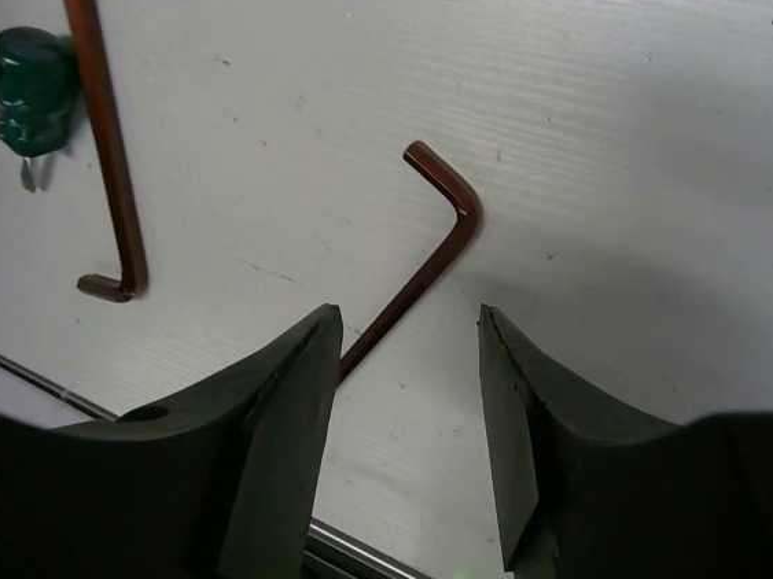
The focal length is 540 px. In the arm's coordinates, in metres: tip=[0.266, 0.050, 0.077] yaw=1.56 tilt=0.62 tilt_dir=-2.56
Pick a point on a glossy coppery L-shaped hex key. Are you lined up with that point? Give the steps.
Glossy coppery L-shaped hex key: pixel (420, 157)
Going straight down, the gripper lands at: (480, 240)
Offset right in the picture: about -0.022 m
Offset up in the picture: about 0.032 m
Picture right, in the arm's axes = (cos(yaw), sin(yaw)) = (cos(1.56), sin(1.56)) = (0.011, 1.000)
Picture up, in the arm's axes = (-sin(yaw), cos(yaw)) = (-1.000, 0.011)
Move = offset right * picture right + offset up * picture up = -0.022 * (0.011, 1.000) + 0.032 * (-1.000, 0.011) = (-0.032, -0.022) m
New position = tip + move = (0.266, 0.050) + (-0.032, -0.022) = (0.234, 0.028) m
Length of the move = sqrt((-0.032)^2 + (-0.022)^2) = 0.039 m
Lined up (within 0.02 m)? 0.039 >= 0.02, so no
